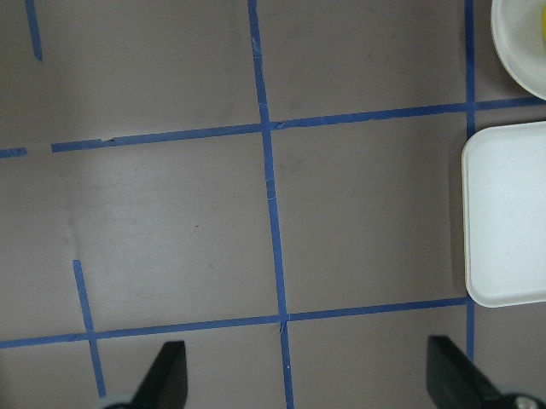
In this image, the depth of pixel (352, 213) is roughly 48.0 cm.
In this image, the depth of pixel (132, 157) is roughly 46.3 cm.
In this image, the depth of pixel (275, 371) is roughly 51.8 cm.
